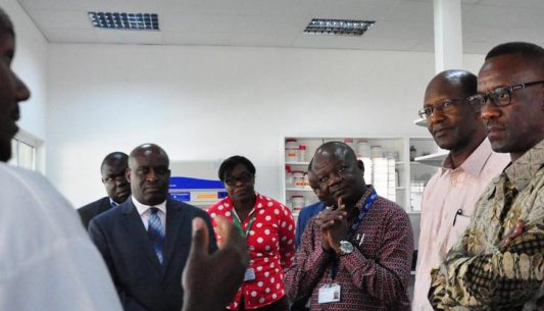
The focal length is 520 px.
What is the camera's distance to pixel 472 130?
1.78 m

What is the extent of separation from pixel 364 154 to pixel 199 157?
2.01 metres

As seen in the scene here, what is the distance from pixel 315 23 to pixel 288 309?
3860 mm

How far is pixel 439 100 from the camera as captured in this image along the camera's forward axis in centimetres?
182

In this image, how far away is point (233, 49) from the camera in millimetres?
6556

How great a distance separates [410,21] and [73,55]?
3.93 metres

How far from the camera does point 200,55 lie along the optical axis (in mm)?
6490

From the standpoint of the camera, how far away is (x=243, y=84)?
654 cm

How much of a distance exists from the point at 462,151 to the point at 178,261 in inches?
47.1

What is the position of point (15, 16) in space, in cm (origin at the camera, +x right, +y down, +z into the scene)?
(-244, -132, 498)

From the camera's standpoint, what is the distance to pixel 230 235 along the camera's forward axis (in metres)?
0.74

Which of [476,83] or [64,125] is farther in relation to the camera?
[64,125]

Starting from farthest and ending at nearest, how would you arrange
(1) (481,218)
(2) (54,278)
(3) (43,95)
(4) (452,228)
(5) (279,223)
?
(3) (43,95) > (5) (279,223) > (4) (452,228) > (1) (481,218) > (2) (54,278)

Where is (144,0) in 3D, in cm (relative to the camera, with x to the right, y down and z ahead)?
(-123, -150, 509)

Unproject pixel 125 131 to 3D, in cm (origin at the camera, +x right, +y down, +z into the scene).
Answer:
(-177, -29, 627)

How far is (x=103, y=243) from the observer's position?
2.15 metres

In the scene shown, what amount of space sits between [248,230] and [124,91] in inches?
149

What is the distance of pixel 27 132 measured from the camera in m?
5.36

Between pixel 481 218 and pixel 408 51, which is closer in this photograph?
pixel 481 218

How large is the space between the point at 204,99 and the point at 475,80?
4874 mm

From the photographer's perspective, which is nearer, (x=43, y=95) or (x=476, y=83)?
(x=476, y=83)

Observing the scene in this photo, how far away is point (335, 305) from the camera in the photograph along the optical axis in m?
1.85

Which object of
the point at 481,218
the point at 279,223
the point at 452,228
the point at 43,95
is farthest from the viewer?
the point at 43,95
